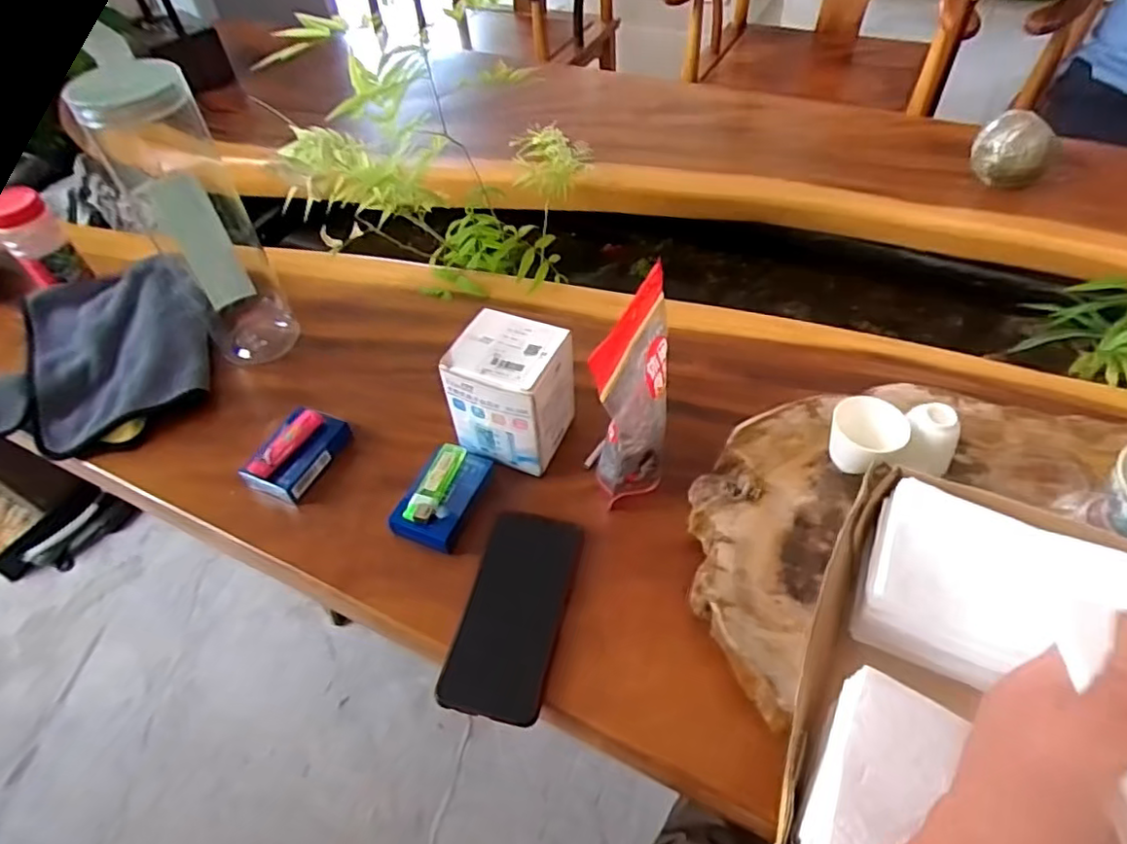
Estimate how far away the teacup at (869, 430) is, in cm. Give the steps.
Endpoints: (829, 435), (910, 435)
True size ≈ 6.4 cm
Apparent size = 910 - 829 = 81 px
Focal length ≈ 640 px
Distance from the camera = focal length × true size / apparent size = 640 × 6.4 / 81 = 50.6 cm
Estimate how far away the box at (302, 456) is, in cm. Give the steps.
Endpoints: (329, 415), (262, 493)
True size ≈ 9.5 cm
Apparent size = √((329 - 262)² + (493 - 415)²) = 103 px
Distance from the camera = focal length × true size / apparent size = 640 × 9.5 / 103 = 59.0 cm
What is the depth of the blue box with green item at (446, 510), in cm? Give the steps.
Endpoints: (464, 449), (414, 542)
True size ≈ 9.1 cm
Apparent size = √((464 - 414)² + (542 - 449)²) = 106 px
Distance from the camera = focal length × true size / apparent size = 640 × 9.1 / 106 = 54.9 cm
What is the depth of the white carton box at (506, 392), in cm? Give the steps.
Endpoints: (506, 312), (506, 465)
True size ≈ 13.7 cm
Apparent size = 465 - 312 = 153 px
Distance from the camera = focal length × true size / apparent size = 640 × 13.7 / 153 = 57.3 cm
